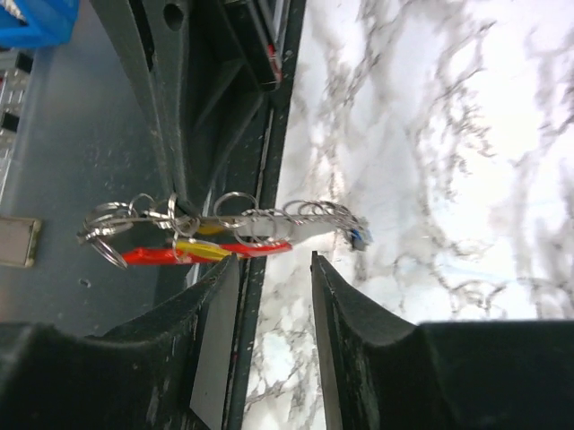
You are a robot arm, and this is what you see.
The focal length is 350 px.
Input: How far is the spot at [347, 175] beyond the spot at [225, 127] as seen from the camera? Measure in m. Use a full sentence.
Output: Depth-wise, the spot at [347, 175] exceeds the spot at [225, 127] by 0.218 m.
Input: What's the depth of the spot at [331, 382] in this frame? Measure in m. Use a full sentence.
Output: The z-distance from the camera to the spot at [331, 382] is 0.092 m.
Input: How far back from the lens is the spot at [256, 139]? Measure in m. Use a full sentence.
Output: The spot at [256, 139] has a depth from the camera of 0.455 m.
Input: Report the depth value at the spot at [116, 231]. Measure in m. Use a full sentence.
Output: The spot at [116, 231] sits 0.153 m from the camera.
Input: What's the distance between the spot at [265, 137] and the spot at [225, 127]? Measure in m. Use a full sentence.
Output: The spot at [265, 137] and the spot at [225, 127] are 0.276 m apart.
